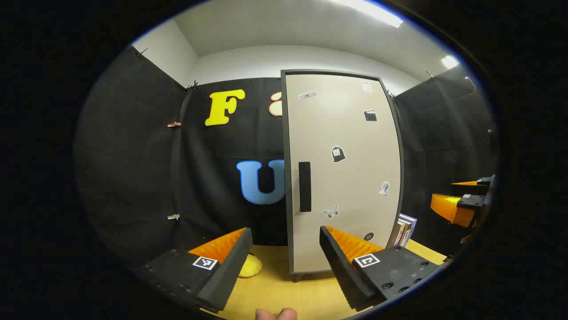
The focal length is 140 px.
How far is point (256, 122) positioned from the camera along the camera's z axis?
83.8cm

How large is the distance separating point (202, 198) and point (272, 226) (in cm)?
48.8

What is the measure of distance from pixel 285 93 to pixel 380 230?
59.1cm

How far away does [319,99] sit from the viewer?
1.218 feet

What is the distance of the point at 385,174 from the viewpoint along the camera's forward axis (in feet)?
1.12

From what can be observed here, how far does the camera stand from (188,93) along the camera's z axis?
0.81 metres

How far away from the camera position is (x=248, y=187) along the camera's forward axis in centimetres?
79.5

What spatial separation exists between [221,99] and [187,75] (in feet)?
1.99

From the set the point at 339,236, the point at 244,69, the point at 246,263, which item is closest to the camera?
the point at 339,236

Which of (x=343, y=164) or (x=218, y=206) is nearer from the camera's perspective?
(x=343, y=164)

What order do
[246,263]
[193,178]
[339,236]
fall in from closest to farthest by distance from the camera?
[339,236] → [246,263] → [193,178]

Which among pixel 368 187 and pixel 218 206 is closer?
pixel 368 187

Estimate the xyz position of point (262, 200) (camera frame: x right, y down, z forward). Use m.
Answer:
(-0.116, 0.257, 0.791)

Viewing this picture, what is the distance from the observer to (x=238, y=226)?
77.8cm

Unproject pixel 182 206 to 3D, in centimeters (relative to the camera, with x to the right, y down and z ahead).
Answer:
(-67.6, 34.0, 73.3)

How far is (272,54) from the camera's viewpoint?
910 mm

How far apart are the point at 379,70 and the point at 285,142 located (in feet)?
4.90

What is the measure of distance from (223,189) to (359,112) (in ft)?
2.66

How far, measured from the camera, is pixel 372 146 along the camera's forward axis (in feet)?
1.14

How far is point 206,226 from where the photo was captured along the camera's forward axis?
76.5cm

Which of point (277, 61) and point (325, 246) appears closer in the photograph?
point (325, 246)

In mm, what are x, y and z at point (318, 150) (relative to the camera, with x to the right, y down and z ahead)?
(94, -32, 363)

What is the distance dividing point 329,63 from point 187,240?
6.376 ft
